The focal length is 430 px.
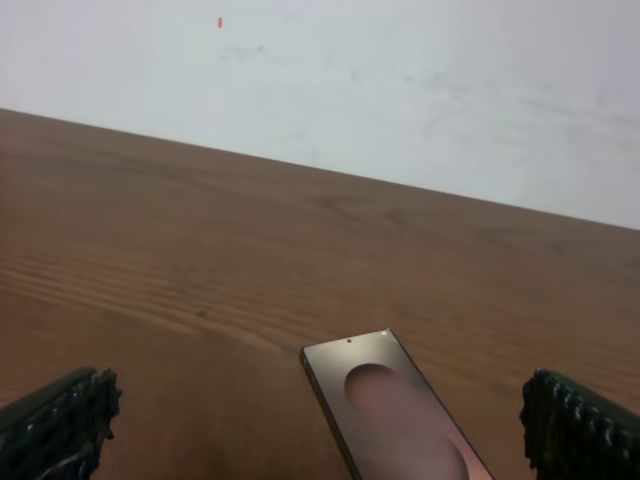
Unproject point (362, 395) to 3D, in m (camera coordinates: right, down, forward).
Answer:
(0.028, 0.103, 0.286)

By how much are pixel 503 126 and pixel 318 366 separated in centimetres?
42.7

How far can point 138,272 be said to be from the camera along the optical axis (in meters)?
0.368

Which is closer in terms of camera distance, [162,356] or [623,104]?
[162,356]

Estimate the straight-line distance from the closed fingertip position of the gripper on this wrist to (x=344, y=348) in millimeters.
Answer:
228

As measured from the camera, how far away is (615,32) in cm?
49.7

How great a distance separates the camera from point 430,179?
0.612 meters

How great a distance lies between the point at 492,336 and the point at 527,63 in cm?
35.0

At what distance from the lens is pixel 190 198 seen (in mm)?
489

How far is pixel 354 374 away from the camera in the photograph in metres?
0.300

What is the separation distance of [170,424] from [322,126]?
433 millimetres

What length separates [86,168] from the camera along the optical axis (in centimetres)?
50.9

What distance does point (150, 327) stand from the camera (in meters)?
0.318

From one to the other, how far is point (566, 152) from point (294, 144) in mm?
366

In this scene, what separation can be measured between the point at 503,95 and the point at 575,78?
8.5 centimetres

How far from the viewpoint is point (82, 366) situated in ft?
0.921

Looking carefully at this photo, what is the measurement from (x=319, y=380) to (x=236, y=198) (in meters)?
0.276

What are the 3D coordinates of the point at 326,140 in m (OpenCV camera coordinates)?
(0.008, -0.137, 0.597)

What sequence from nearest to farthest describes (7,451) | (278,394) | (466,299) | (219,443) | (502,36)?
(7,451), (219,443), (278,394), (466,299), (502,36)

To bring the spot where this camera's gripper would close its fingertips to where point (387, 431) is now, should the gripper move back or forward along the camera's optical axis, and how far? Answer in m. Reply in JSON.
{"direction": "forward", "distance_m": 0.171}

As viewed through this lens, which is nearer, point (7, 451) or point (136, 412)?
point (7, 451)

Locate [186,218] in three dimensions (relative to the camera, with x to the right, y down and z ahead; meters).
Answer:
(-0.140, -0.023, 0.452)

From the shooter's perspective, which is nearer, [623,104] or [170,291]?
[170,291]

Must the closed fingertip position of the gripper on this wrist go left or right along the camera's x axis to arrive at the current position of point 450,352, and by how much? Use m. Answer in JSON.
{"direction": "right", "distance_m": 0.105}

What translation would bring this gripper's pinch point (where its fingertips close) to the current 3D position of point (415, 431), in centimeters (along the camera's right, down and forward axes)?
(6.0, 8.5, 17.4)

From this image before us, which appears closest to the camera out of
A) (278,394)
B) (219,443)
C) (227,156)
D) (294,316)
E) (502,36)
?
(219,443)

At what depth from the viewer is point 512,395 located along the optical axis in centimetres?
31.8
